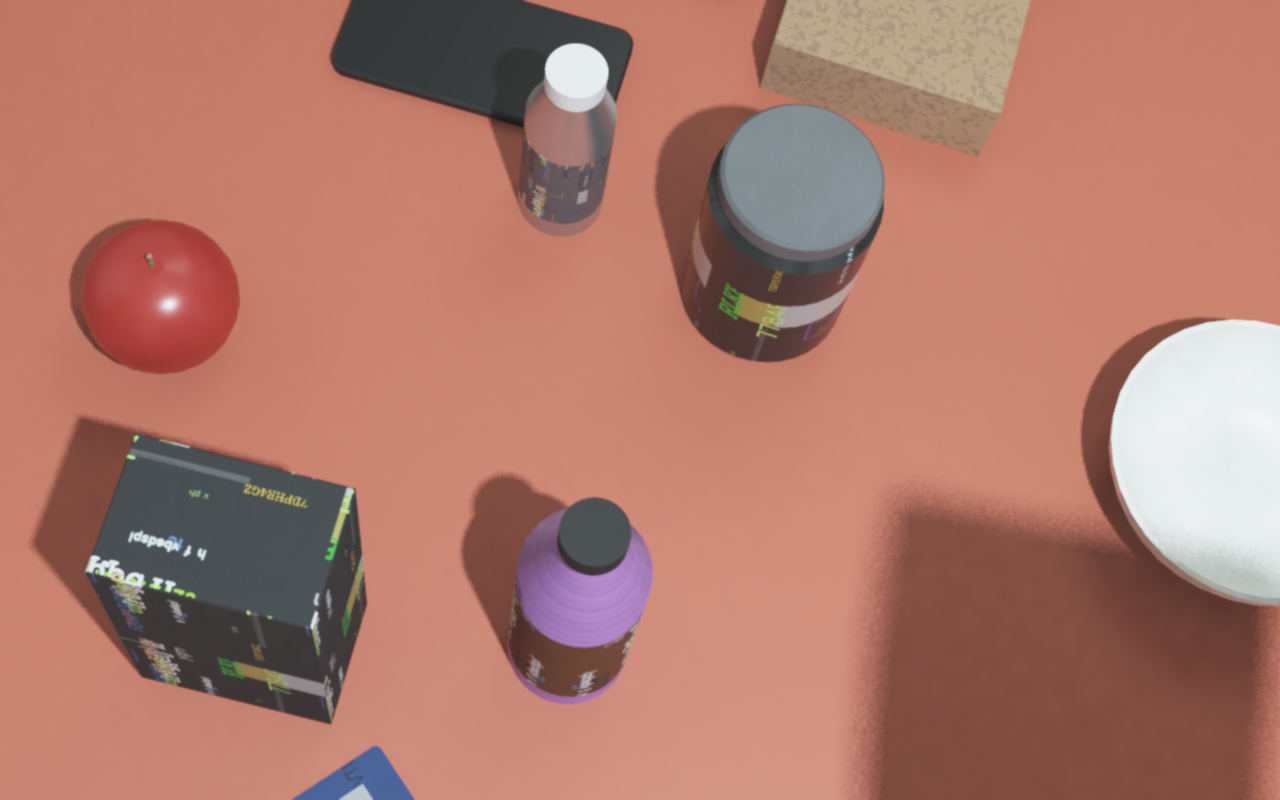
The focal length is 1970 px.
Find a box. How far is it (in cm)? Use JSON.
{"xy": [233, 577], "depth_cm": 79.1}
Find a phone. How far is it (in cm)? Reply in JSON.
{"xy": [468, 50], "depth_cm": 108.3}
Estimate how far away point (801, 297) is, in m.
0.959
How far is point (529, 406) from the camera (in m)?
1.015
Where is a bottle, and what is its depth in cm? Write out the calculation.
Location: (567, 143)
Endpoints: (523, 133), (611, 146)
Apparent size = √((611 - 523)² + (146 - 133)²) = 89 px
True size ≈ 4.4 cm
Depth = focal length × true size / apparent size = 1970 × 4.4 / 89 = 97.4 cm
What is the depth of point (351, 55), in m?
1.074
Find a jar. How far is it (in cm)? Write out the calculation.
Location: (782, 232)
Endpoints: (703, 199), (860, 266)
Apparent size = √((860 - 703)² + (266 - 199)²) = 171 px
True size ≈ 8.2 cm
Depth = focal length × true size / apparent size = 1970 × 8.2 / 171 = 94.5 cm
